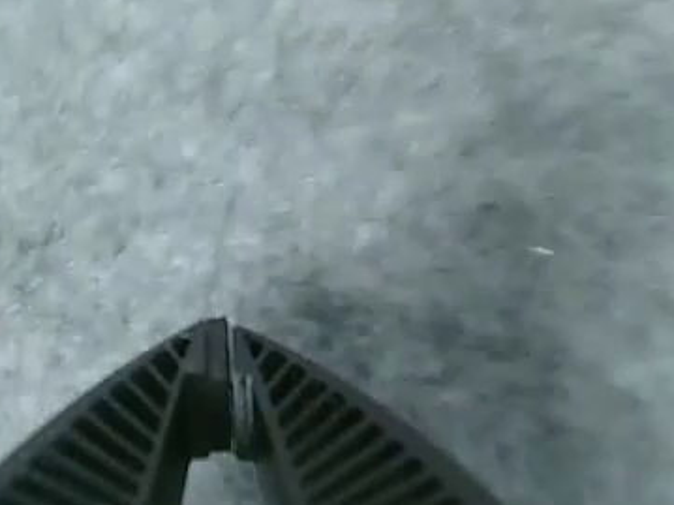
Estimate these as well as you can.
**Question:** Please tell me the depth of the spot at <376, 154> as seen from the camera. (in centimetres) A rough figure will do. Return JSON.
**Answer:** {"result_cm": 18}

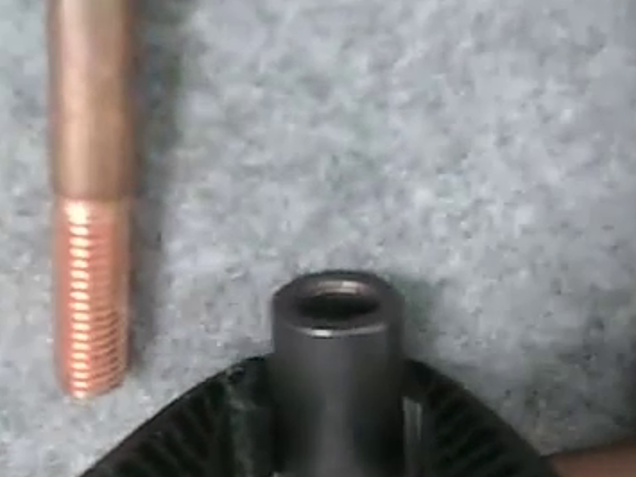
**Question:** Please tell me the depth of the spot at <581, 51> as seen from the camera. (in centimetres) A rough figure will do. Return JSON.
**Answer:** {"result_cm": 11}

